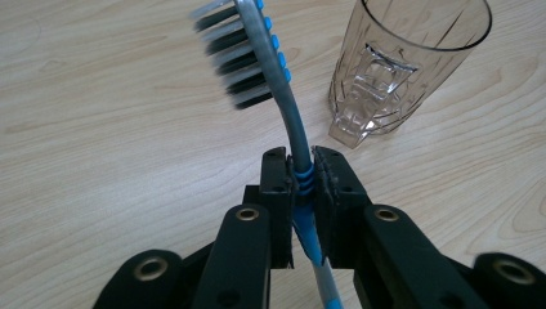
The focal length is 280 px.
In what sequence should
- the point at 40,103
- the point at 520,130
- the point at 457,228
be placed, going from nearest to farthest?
the point at 457,228, the point at 40,103, the point at 520,130

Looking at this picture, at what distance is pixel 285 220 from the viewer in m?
0.080

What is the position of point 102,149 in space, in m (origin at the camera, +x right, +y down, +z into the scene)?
(-0.133, -0.004, 0.217)

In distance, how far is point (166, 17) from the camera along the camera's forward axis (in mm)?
283

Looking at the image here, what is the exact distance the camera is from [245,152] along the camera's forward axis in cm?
22.5

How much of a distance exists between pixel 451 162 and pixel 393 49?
134mm

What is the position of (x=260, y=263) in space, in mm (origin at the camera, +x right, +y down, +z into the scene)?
(-3, 22, 56)

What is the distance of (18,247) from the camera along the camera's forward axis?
183mm

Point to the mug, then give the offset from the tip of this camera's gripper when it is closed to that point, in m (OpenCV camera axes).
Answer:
[401,67], offset (0.063, -0.057, 0.044)

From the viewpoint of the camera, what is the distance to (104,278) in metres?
0.179

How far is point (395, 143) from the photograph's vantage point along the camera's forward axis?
23.8 cm

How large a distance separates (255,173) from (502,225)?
0.194m

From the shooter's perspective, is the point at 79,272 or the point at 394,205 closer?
the point at 79,272

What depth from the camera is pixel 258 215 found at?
0.237ft

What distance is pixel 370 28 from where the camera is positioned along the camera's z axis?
15.5cm

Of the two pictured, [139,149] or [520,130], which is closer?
[139,149]

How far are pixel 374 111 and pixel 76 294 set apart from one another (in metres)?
0.228

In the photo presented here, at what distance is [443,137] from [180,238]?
23.2cm
